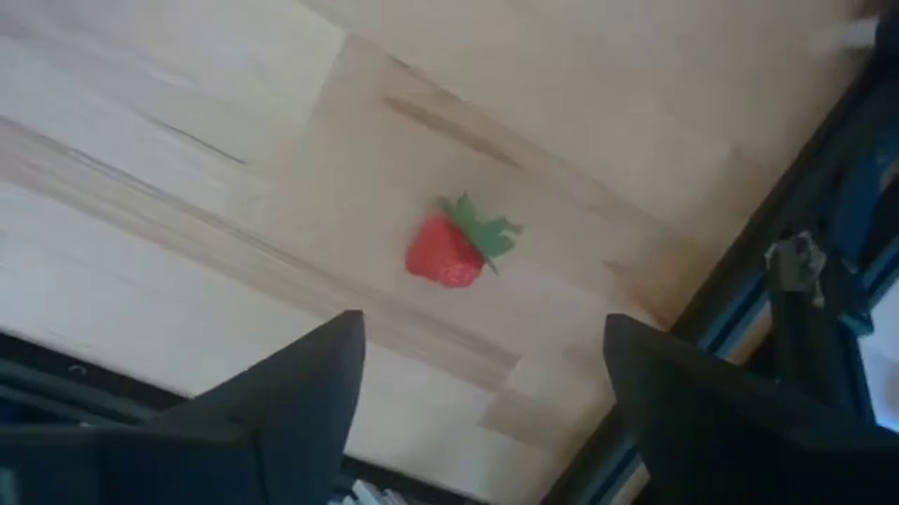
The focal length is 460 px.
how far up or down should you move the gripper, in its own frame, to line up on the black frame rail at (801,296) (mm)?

down: 26 millimeters

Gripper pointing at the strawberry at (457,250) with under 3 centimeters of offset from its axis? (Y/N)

Y

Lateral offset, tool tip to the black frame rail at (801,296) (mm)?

right: 130 millimeters

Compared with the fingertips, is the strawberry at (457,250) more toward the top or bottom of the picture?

top

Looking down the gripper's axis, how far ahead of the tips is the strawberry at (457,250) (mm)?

83 millimeters

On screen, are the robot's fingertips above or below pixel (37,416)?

above

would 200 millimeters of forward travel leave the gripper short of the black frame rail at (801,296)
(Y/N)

N

